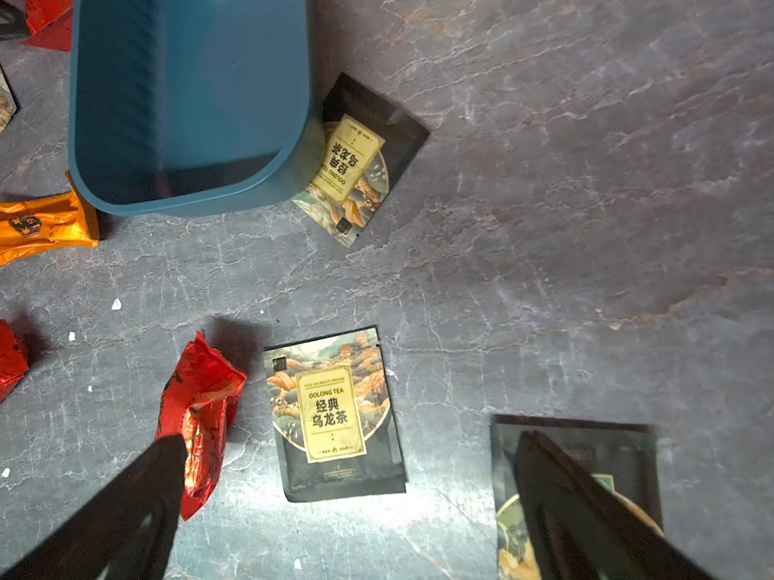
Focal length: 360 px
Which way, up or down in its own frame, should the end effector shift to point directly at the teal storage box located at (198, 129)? up
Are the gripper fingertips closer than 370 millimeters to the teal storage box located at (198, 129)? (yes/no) yes
